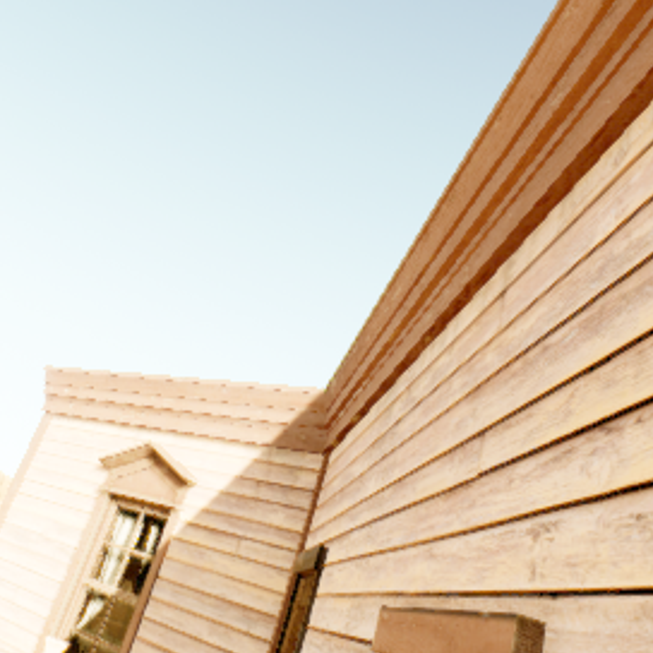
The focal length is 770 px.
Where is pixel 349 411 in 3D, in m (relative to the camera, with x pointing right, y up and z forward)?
(0.16, -0.56, 5.73)

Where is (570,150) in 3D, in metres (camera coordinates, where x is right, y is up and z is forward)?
(0.70, 0.51, 2.15)

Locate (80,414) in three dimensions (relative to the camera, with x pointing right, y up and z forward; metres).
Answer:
(-2.83, -0.92, 9.09)

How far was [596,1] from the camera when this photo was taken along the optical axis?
198cm

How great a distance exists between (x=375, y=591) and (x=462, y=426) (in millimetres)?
955

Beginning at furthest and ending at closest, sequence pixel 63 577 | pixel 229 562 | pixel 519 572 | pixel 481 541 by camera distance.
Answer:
pixel 63 577
pixel 229 562
pixel 481 541
pixel 519 572

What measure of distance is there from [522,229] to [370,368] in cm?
253

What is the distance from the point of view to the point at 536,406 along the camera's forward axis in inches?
79.6

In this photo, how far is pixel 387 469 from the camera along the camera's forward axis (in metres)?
3.84

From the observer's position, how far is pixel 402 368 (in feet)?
13.7

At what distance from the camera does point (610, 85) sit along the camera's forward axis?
6.39ft

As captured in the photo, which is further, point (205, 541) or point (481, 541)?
point (205, 541)

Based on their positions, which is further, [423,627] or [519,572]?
[423,627]

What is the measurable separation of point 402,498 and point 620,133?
1.87 m

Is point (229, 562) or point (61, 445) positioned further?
point (61, 445)

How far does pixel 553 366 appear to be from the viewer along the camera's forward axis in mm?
1981

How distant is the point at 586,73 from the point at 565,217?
42 centimetres

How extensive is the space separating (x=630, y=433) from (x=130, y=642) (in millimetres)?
6588

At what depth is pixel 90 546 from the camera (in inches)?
320

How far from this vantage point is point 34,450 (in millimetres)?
9361

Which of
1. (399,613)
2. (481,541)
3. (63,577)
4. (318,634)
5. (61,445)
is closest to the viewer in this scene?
(481,541)

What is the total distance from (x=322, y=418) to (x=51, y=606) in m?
3.44

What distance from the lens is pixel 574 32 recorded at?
82.9 inches
